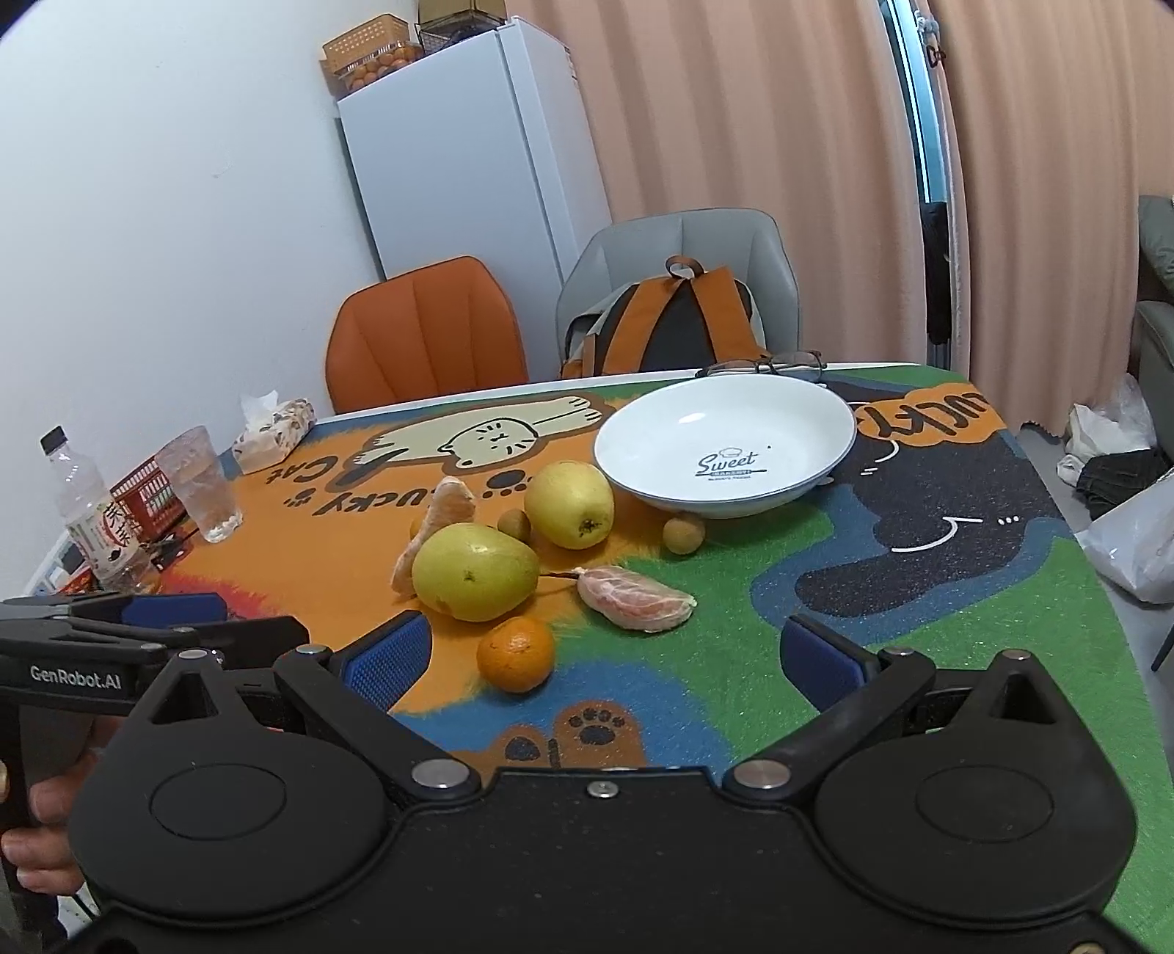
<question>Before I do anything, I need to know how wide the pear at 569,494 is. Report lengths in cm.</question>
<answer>6.2 centimetres.</answer>
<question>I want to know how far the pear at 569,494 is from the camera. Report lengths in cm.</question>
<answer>35.6 centimetres.</answer>
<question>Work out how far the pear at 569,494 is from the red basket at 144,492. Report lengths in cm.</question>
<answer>63.7 centimetres.</answer>
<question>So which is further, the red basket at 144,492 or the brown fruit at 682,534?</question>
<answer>The red basket.</answer>
